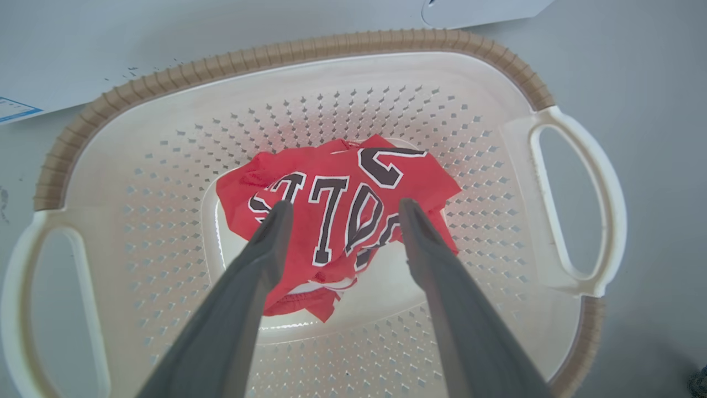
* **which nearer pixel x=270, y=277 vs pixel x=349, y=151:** pixel x=270, y=277
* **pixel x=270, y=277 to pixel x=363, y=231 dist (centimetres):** 9.5
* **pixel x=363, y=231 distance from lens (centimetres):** 17.7
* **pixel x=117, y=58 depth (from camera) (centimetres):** 21.5
